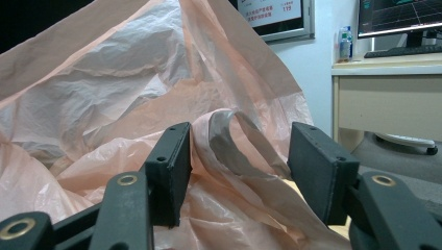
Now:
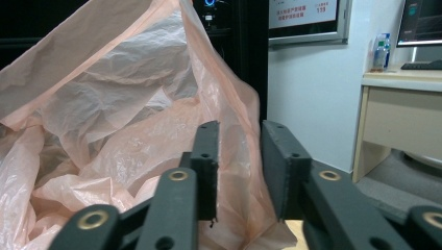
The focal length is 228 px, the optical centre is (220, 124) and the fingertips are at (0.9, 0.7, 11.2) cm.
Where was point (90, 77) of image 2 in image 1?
[85, 75]
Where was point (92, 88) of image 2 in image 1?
[86, 85]
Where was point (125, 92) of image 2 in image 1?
[122, 84]
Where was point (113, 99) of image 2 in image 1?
[108, 93]
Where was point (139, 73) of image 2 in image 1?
[132, 63]
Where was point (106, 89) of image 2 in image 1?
[103, 84]
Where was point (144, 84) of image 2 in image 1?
[141, 74]
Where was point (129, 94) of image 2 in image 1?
[127, 85]
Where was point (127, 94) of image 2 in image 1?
[124, 86]
